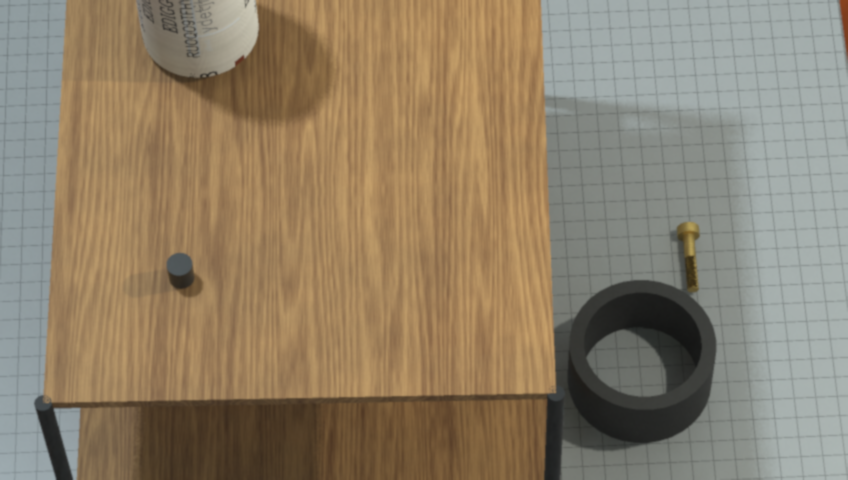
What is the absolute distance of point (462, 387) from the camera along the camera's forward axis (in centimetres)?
162.7

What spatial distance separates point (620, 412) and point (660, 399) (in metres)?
0.03

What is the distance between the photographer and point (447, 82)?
1726 mm

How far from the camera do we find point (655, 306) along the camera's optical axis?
6.408 feet

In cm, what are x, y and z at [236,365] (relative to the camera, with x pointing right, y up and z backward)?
(-10.3, -6.9, -163.6)

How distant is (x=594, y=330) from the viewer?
76.94 inches

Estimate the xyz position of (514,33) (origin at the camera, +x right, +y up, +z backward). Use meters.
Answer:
(0.053, 0.121, -1.742)

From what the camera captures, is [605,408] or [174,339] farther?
[605,408]

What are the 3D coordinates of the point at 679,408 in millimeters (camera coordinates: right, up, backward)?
(163, -108, -1908)

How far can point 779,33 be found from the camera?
2.10 meters

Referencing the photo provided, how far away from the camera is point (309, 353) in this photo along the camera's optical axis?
5.376ft

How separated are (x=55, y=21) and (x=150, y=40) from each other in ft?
1.36

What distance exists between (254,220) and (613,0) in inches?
20.23

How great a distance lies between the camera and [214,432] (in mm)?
1778

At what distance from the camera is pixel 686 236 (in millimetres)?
2003

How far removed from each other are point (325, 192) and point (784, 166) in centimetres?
46.4

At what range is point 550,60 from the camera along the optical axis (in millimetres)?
2089

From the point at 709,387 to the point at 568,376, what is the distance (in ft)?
0.30

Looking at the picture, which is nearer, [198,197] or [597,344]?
[198,197]

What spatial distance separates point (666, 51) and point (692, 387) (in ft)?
0.96
